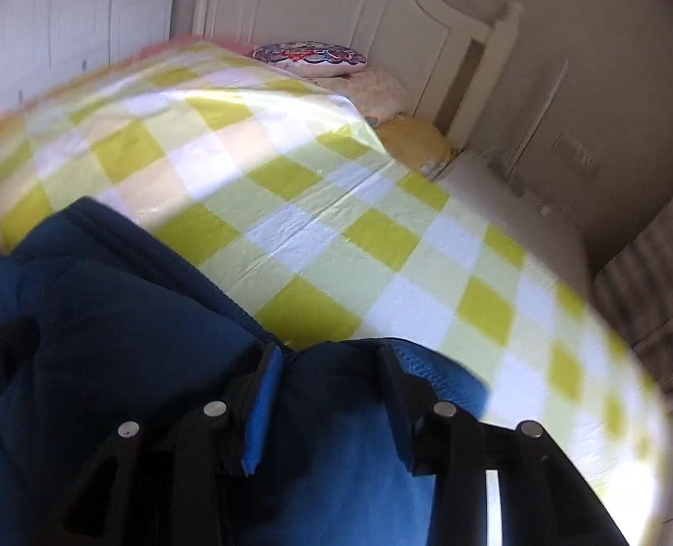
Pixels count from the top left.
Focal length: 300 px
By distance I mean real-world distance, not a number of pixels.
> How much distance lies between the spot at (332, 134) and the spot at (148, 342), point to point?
It's about 34.6 cm.
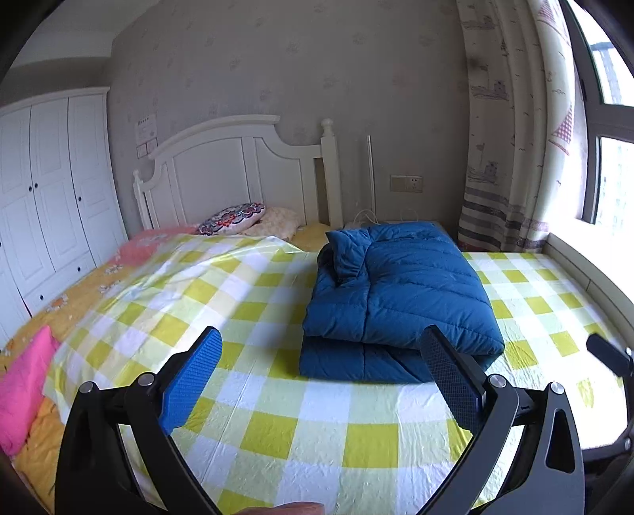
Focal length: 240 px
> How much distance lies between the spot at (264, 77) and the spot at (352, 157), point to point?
It's about 66.7 cm.
